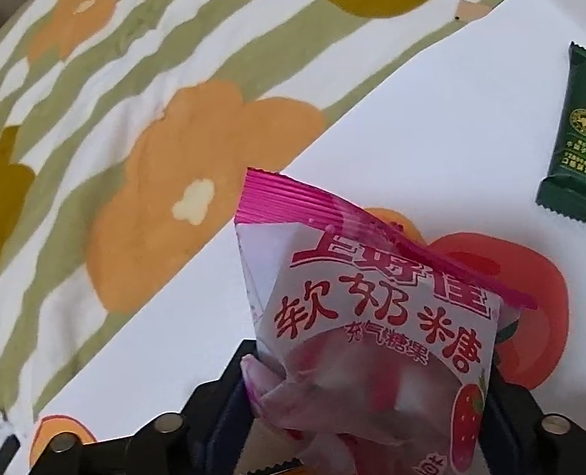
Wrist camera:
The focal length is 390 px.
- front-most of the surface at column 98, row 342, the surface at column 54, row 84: The surface at column 98, row 342
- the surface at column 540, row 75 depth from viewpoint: 0.14 m
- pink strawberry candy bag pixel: column 364, row 307
